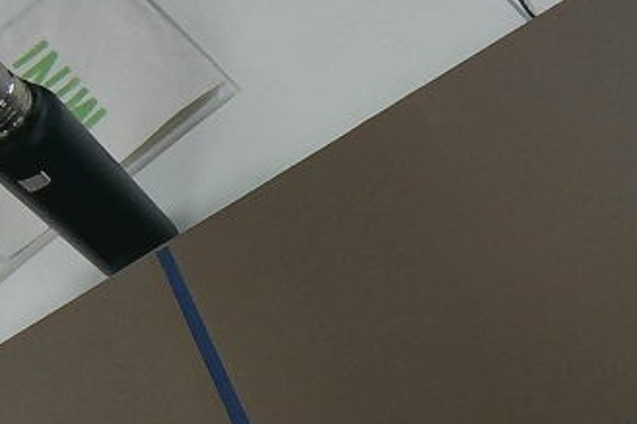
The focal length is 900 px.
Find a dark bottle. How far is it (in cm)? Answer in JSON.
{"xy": [24, 135], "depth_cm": 62.1}
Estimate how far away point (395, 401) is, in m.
0.542
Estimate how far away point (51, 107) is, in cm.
63.8
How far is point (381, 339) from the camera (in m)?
0.563
